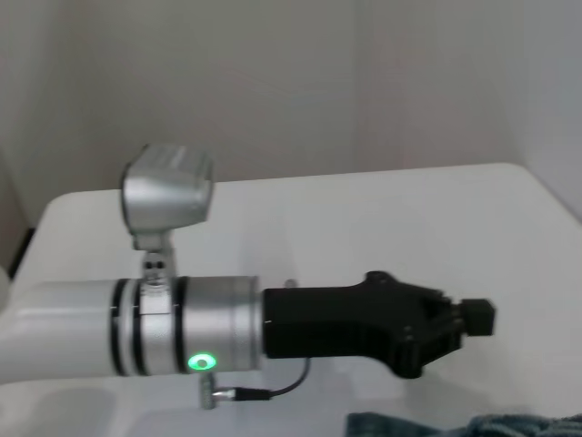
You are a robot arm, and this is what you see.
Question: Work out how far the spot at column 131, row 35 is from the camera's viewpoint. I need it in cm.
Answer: 141.7 cm

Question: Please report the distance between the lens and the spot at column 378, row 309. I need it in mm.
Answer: 305 mm

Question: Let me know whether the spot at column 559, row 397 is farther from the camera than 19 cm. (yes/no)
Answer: yes

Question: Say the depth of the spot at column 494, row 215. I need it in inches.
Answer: 24.5 in

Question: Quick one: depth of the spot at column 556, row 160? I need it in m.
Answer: 0.630 m

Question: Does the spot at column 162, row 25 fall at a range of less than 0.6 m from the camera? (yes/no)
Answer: no

